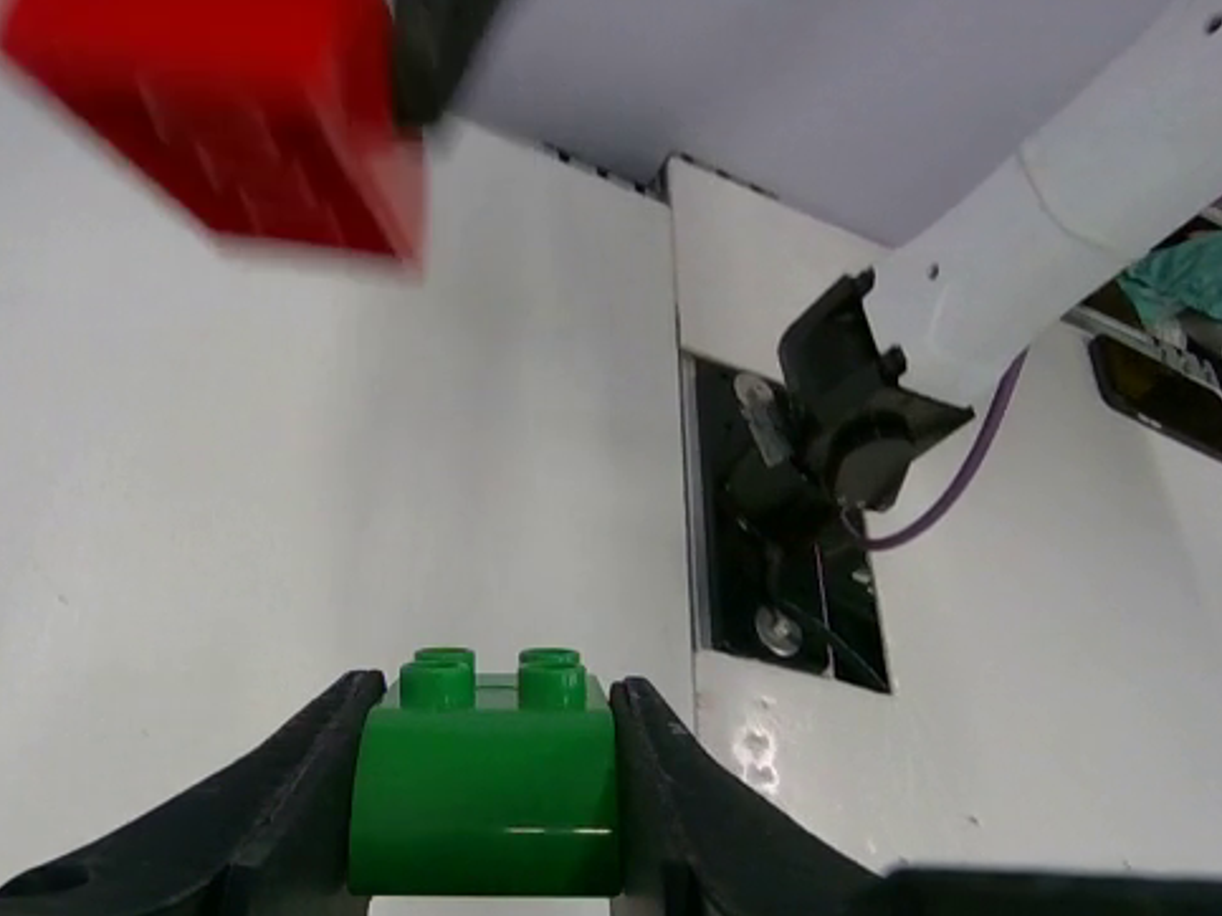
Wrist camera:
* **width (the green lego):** 30 millimeters.
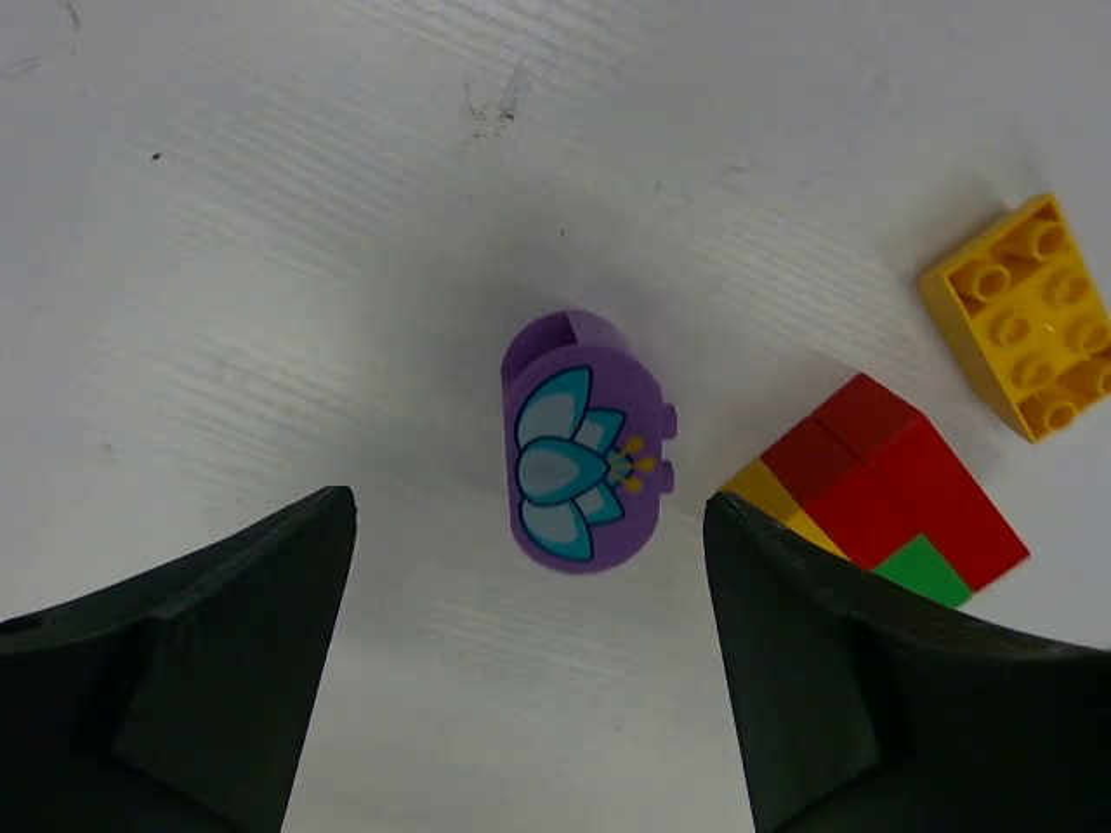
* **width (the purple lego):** 41 millimeters.
